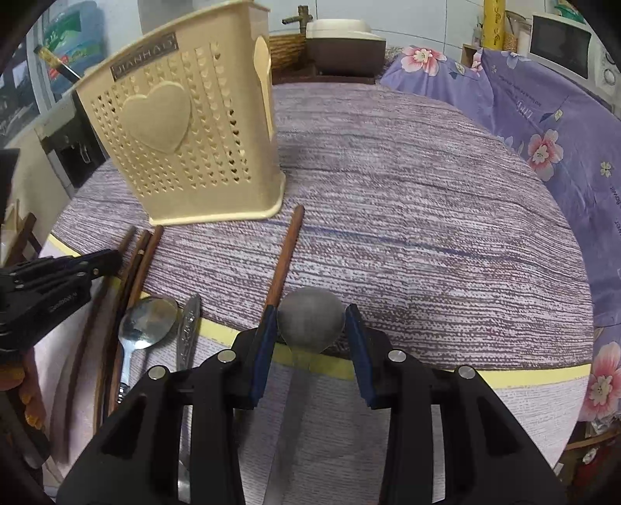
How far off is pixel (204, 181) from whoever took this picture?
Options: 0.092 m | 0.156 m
0.156 m
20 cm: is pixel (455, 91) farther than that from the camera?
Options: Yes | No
Yes
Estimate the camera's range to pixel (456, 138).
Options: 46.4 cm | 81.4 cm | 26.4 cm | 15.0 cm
26.4 cm
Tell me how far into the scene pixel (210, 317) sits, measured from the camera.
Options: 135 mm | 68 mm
135 mm
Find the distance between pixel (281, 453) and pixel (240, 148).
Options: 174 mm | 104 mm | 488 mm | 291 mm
174 mm
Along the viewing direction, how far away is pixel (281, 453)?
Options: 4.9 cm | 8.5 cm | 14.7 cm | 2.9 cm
8.5 cm
